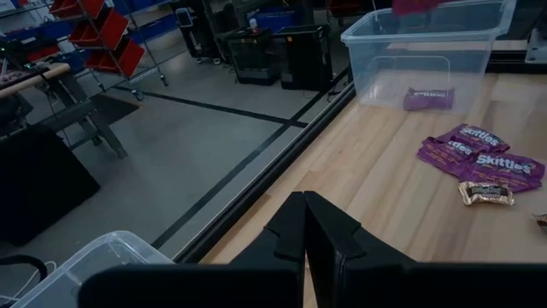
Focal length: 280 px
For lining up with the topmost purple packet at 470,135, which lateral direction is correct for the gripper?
Right.
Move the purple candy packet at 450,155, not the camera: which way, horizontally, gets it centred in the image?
Left.
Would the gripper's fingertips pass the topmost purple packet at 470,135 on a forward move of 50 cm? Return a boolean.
True
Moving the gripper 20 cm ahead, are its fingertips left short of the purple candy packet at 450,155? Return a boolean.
True
